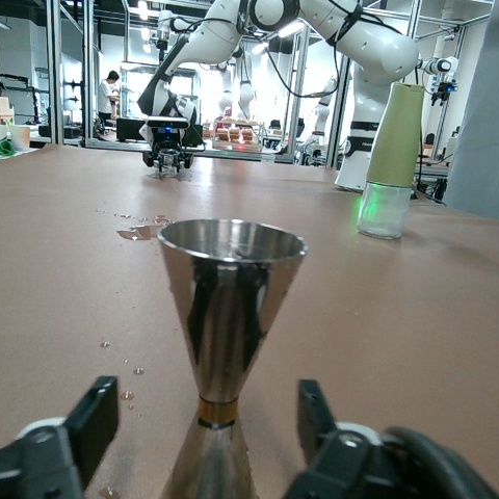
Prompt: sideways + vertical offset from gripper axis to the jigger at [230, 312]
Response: Right: 0.010 m, then up: 0.050 m.

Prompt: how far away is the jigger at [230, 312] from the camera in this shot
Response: 0.112 m.

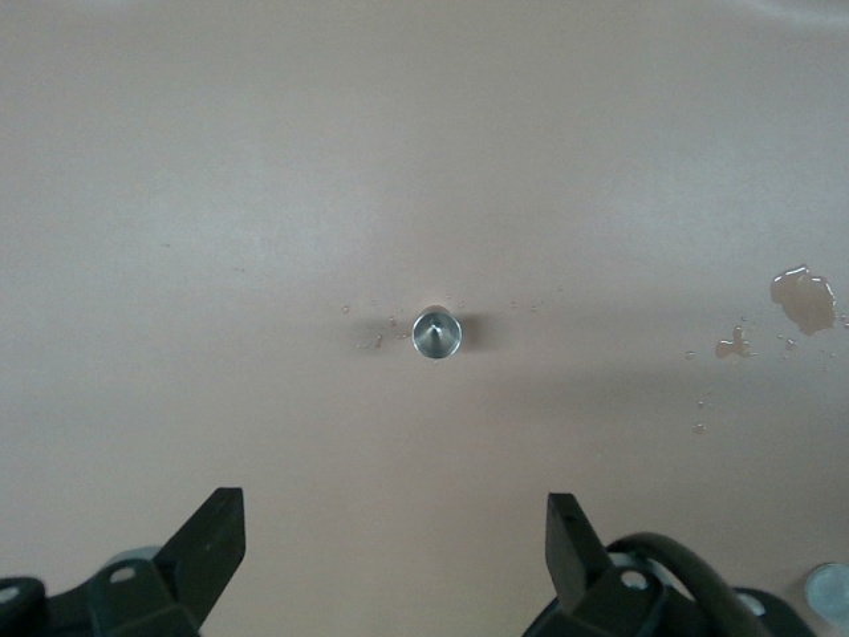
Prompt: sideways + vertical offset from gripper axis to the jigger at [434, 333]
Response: Right: 0.016 m, then up: 0.023 m.

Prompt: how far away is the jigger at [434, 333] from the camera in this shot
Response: 0.506 m.

